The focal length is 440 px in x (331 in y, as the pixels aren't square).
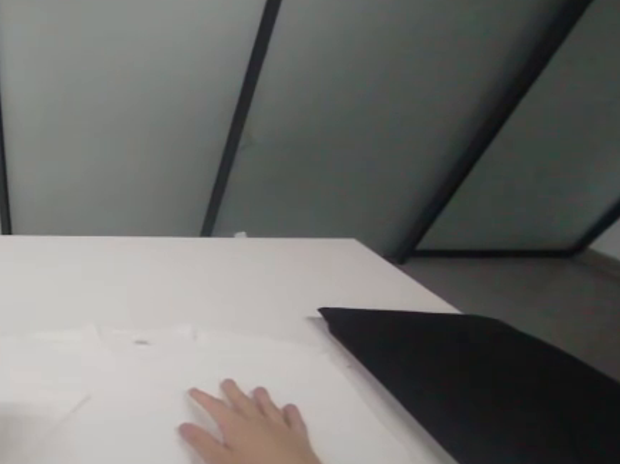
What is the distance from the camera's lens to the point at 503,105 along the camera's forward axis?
2.704m

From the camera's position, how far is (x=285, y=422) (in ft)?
1.710

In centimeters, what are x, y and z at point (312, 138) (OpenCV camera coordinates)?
(-0.9, -54.1, 236.7)

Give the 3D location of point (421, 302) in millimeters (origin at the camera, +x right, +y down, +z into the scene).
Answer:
(169, 162, 958)

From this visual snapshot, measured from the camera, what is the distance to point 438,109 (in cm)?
259.2

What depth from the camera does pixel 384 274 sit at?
41.11 inches

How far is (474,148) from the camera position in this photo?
2.839 m

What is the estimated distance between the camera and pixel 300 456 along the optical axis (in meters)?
0.456

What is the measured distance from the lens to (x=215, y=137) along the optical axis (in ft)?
7.035

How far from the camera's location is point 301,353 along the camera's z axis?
694mm

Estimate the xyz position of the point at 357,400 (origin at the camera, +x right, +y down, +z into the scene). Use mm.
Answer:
(62, 273, 636)

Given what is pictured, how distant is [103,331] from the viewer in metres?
0.606

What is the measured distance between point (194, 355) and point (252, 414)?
0.141m
